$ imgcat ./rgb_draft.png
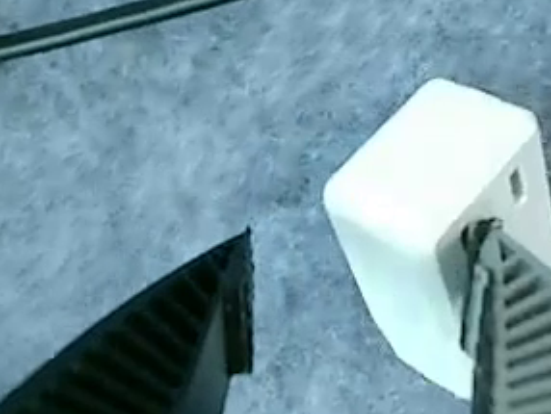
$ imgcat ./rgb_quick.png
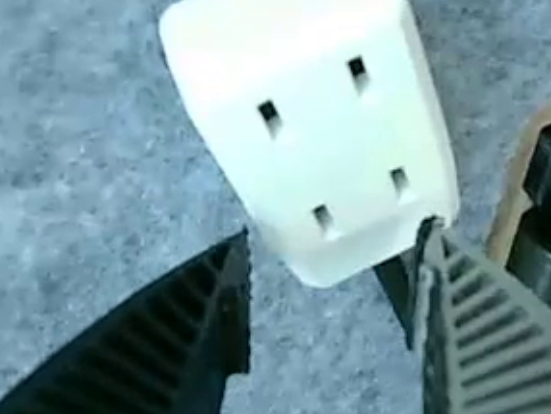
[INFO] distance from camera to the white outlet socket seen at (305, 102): 11.1cm
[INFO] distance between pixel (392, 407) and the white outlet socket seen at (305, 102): 9.1cm
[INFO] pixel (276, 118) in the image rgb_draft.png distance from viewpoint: 14.5cm
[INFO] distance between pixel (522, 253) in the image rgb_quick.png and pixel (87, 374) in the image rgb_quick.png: 8.6cm
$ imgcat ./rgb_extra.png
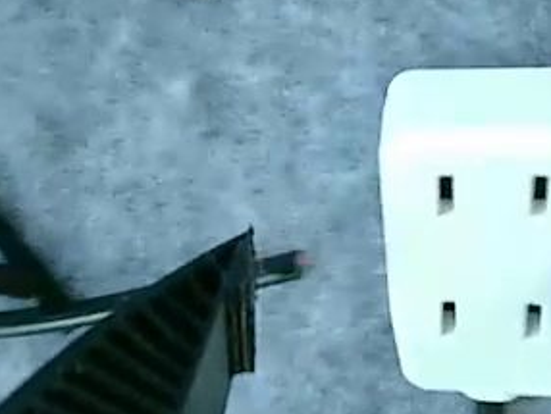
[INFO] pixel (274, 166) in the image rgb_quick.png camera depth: 11.6cm
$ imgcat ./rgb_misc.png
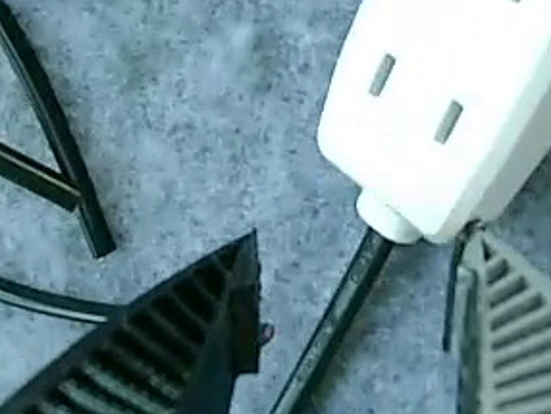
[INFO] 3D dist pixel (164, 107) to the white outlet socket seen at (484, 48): 6.5cm
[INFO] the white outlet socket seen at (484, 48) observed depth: 10.9cm
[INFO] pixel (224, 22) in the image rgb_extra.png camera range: 12.7cm
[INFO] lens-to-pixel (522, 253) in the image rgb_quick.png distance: 15.5cm
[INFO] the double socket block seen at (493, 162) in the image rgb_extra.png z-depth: 11.1cm
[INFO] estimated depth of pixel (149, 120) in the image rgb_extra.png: 13.7cm
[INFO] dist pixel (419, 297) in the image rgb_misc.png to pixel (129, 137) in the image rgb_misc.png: 5.9cm
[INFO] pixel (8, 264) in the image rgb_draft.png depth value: 15.8cm
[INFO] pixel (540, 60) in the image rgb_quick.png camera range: 13.7cm
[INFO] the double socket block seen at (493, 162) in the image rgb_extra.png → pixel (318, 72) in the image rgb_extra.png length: 3.2cm
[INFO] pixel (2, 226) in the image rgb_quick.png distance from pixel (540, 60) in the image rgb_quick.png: 8.8cm
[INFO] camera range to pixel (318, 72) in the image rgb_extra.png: 12.9cm
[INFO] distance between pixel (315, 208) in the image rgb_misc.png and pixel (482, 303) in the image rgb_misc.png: 4.4cm
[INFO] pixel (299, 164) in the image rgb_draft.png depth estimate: 15.0cm
